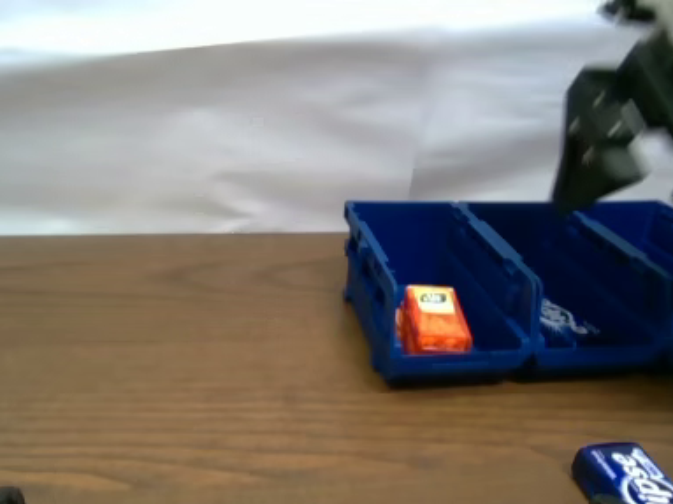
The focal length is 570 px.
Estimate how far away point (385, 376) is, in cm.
39.7
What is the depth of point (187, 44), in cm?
50.5
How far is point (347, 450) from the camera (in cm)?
35.3
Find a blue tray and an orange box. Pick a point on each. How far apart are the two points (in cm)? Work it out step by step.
Blue tray: at (615, 288), depth ≈ 42.8 cm
Orange box: at (433, 327), depth ≈ 38.9 cm
Difference across the image ≈ 15.1 cm
Depth difference = 42.8 - 38.9 = 3.9 cm
Straight-line distance = sqrt(difference across the image^2 + depth difference^2) = sqrt(15.1^2 + 3.9^2) = 15.6 cm
